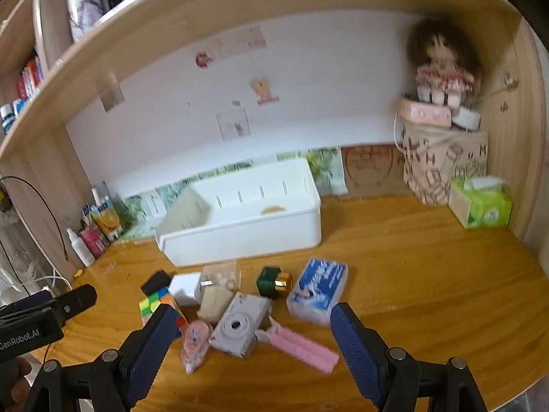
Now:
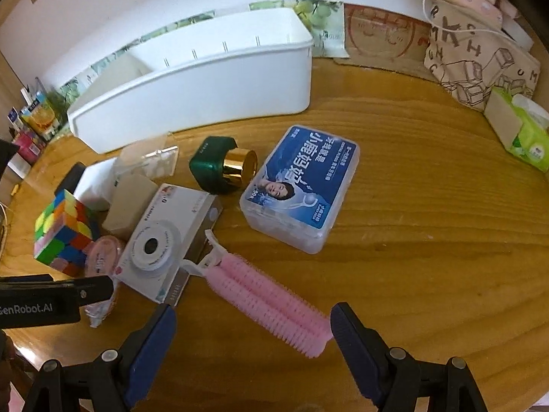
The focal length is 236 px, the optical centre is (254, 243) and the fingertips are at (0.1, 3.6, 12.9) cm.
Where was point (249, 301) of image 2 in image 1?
[292, 348]
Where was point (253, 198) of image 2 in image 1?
[293, 299]
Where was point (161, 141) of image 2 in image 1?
[233, 267]
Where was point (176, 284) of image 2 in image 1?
[251, 344]
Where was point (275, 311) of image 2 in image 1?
[306, 350]
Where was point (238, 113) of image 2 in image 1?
[278, 249]
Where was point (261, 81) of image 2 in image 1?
[291, 231]
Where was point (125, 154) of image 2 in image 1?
[206, 272]
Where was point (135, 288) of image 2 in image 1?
[225, 347]
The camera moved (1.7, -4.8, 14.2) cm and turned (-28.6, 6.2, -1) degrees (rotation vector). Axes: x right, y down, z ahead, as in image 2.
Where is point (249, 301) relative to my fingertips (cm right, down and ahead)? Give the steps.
In image 1: (292, 348)
Lens distortion: too large to triangulate
Depth ≈ 13.2 cm
Right of the camera = (x − centre x) × depth / focal length = (249 − 254) × 13.2 / 236 = -0.3 cm
Down from the camera = (y − centre y) × depth / focal length = (301 − 243) × 13.2 / 236 = 3.2 cm
Offset = (right, down, depth) − fingertips = (-0.3, 3.2, 13.2) − (0.1, 3.6, 12.9) = (-0.4, -0.4, 0.3) cm
Between the fingers? yes
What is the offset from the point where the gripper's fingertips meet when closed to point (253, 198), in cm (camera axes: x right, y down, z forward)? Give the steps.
In image 1: (293, 299)
Lens distortion: too large to triangulate
Depth ≈ 14.6 cm
Right of the camera = (x − centre x) × depth / focal length = (253 − 254) × 14.6 / 236 = -0.1 cm
Down from the camera = (y − centre y) × depth / focal length = (198 − 243) × 14.6 / 236 = -2.8 cm
Offset = (right, down, depth) − fingertips = (-0.1, -2.8, 14.6) − (0.1, 3.6, 12.9) = (-0.2, -6.4, 1.7) cm
Between the fingers? no
